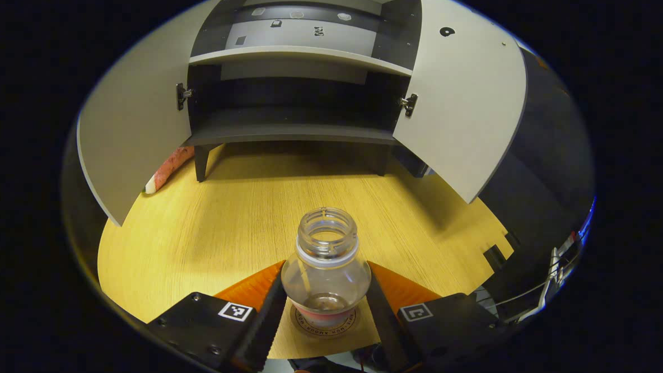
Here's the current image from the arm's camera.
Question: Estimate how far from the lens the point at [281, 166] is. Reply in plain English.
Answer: The range from the camera to the point at [281, 166] is 409 millimetres.

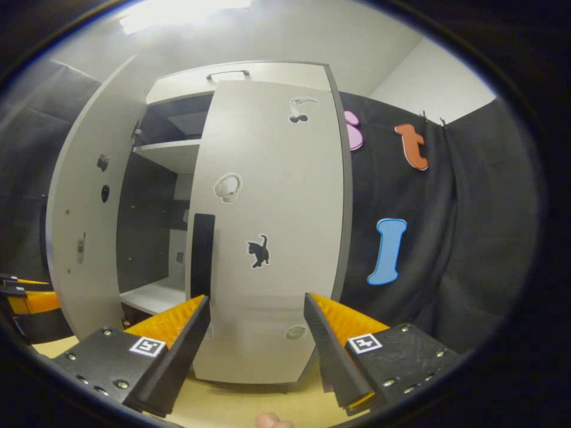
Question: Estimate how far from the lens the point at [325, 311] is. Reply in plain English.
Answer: The range from the camera to the point at [325, 311] is 118 millimetres.

